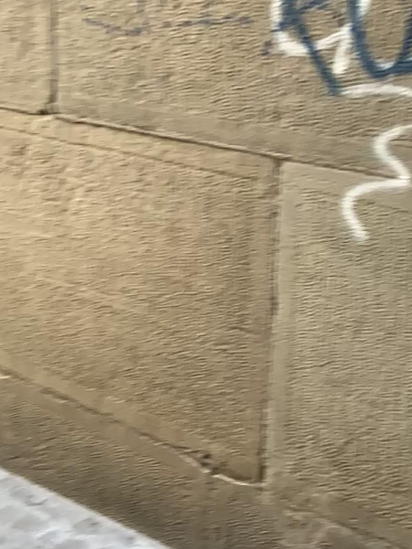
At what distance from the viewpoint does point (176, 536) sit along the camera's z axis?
2753 millimetres

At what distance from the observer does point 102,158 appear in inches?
105

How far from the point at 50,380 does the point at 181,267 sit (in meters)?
0.77

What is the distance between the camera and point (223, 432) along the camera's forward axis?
2.55 m

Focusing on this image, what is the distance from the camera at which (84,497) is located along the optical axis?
9.92 ft

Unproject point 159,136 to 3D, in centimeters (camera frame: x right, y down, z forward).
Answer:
(-13, -37, 249)

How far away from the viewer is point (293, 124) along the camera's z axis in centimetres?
218

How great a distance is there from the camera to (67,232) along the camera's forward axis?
2.84 metres

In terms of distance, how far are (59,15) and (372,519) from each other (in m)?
1.63

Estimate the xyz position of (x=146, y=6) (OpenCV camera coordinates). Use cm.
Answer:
(-16, -71, 243)

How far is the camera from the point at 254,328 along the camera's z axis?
2397mm

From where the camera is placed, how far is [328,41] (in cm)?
206

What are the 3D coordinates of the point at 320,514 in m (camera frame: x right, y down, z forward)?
(0.29, 0.61, 2.37)

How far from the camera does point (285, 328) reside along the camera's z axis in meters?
2.32
